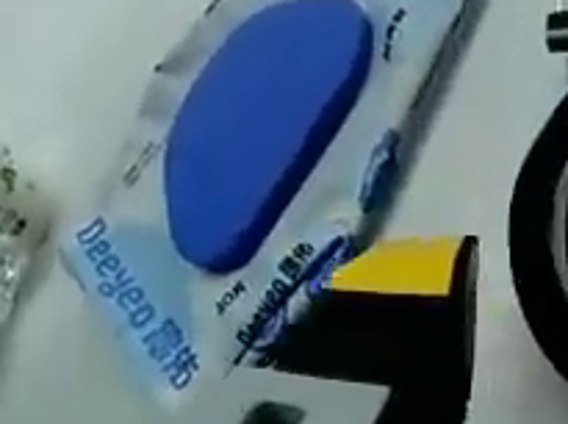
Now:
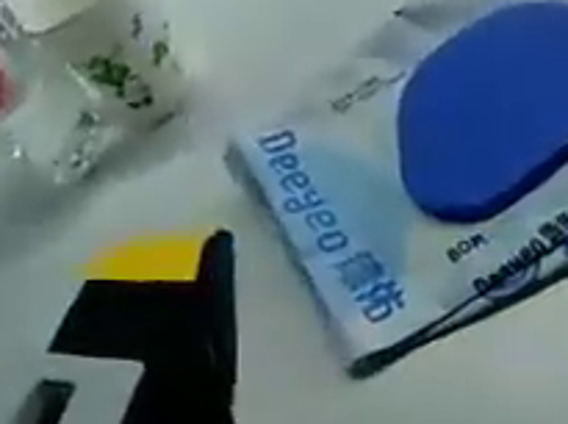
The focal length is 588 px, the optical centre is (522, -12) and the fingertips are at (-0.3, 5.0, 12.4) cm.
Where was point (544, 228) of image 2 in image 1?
[284, 265]
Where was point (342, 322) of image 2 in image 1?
[154, 395]
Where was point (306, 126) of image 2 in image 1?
[111, 208]
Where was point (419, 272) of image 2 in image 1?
[204, 332]
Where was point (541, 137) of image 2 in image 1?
[275, 159]
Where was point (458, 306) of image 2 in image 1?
[235, 361]
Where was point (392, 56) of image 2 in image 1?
[158, 116]
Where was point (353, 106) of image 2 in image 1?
[140, 176]
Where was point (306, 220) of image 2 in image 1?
[118, 300]
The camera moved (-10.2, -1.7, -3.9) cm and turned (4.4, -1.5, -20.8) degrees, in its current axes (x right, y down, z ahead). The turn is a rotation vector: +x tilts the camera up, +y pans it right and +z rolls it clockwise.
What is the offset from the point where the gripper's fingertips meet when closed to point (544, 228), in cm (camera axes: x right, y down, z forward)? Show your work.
Same point in image 1: (284, 265)
Lens distortion: too large to triangulate
Depth ~ 18.9 cm
Right of the camera ~ 0.7 cm
Down from the camera ~ 8.2 cm
From the fingertips = (right, down, depth) - fingertips = (0.7, 8.2, 18.9) - (-0.3, 5.0, 12.4) = (1.0, 3.2, 6.5) cm
Between the fingers? no
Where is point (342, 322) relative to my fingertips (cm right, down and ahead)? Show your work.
Same point in image 1: (154, 395)
Lens distortion: too large to triangulate
Depth ~ 16.7 cm
Right of the camera ~ -6.0 cm
Down from the camera ~ 11.2 cm
From the fingertips = (right, down, depth) - fingertips = (-6.0, 11.2, 16.7) - (-0.3, 5.0, 12.4) = (-5.7, 6.2, 4.3) cm
Between the fingers? no
